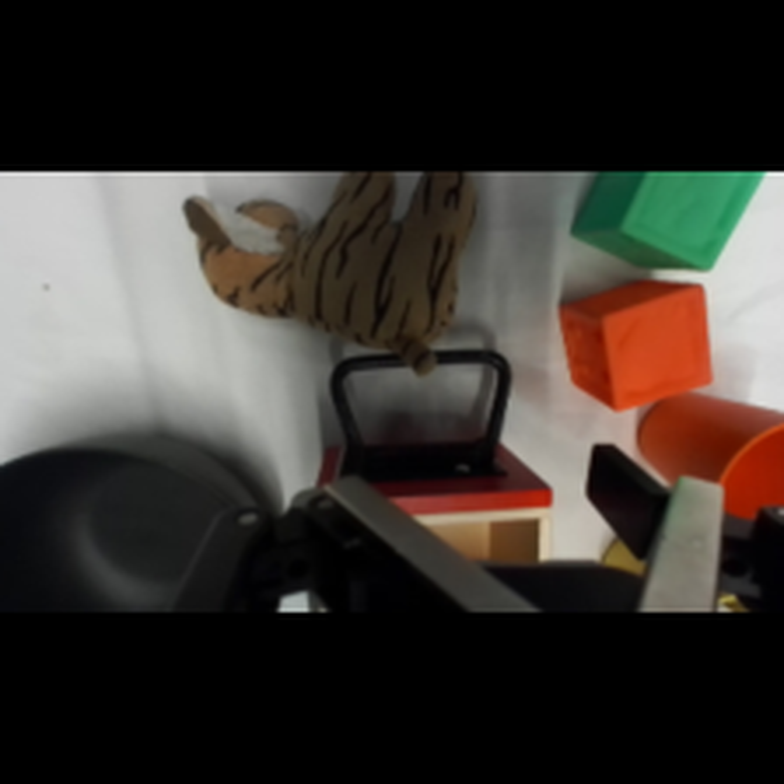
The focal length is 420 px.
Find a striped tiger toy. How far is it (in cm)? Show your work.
Position in the image: (341, 264)
Endpoints: (204, 273), (456, 273)
Apparent size = 456 - 204 = 252 px
Real size ≈ 12.4 cm
Depth = focal length × real size / apparent size = 420 × 12.4 / 252 = 20.7 cm
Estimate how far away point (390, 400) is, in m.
0.282
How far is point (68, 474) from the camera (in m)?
0.265
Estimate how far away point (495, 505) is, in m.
0.212
